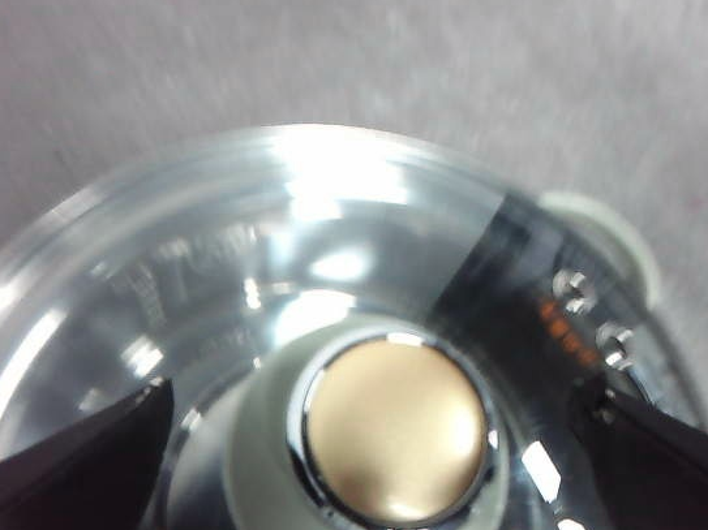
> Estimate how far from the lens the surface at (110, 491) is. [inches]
4.1
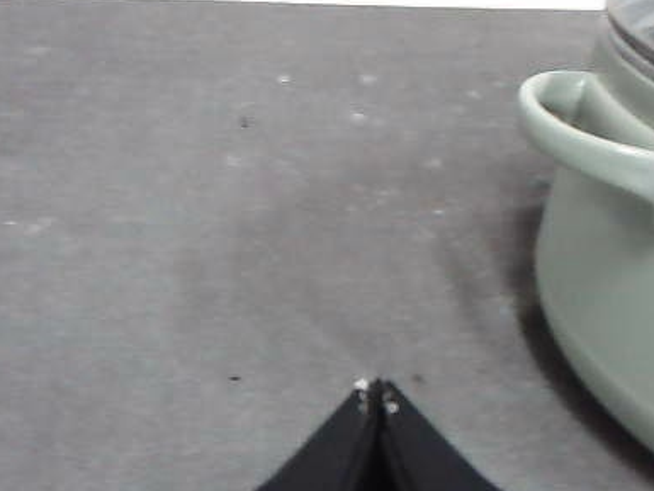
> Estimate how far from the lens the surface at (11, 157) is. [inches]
18.1
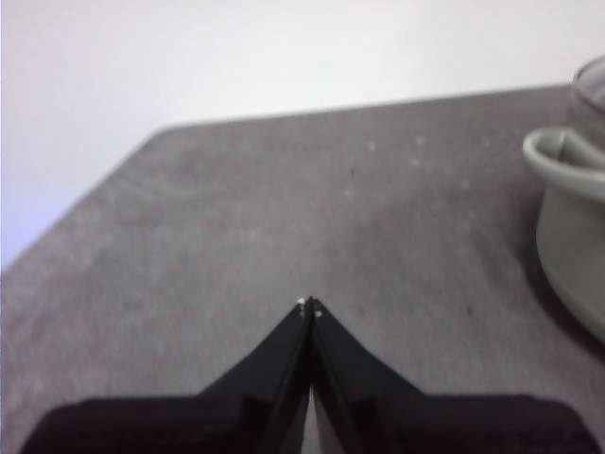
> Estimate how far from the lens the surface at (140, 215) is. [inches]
19.4
